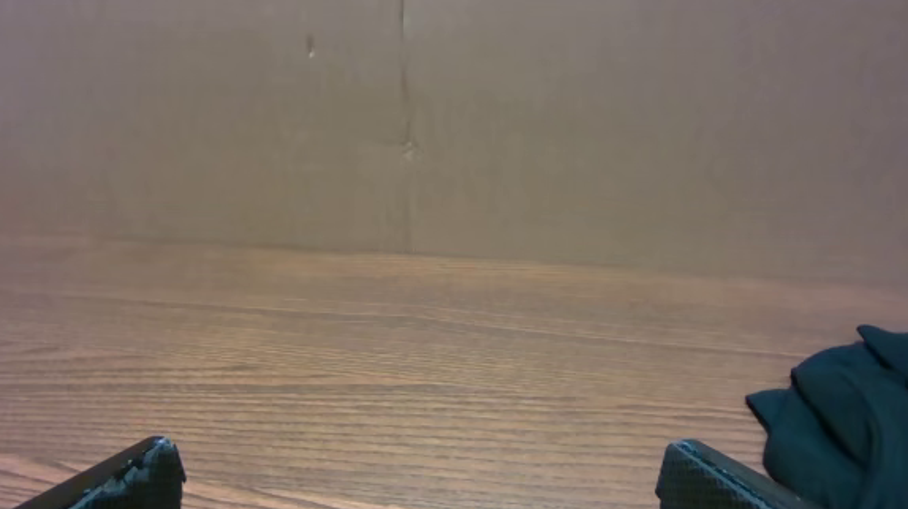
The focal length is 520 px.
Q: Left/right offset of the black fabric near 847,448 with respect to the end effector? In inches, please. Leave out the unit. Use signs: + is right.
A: 10.4
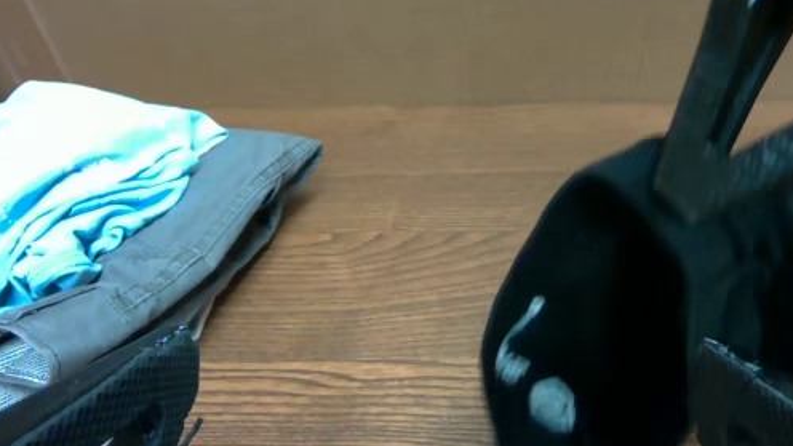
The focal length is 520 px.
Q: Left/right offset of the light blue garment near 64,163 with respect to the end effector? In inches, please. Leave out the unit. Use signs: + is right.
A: -9.0
